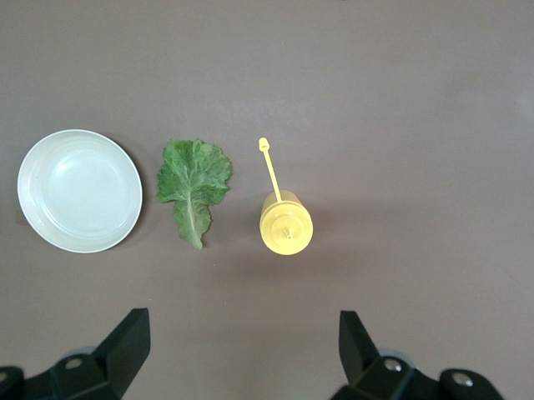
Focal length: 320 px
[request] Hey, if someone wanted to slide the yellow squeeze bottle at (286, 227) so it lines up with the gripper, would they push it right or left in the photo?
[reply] left
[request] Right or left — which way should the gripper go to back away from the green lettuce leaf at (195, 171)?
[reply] right
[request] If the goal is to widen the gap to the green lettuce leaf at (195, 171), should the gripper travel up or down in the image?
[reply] down
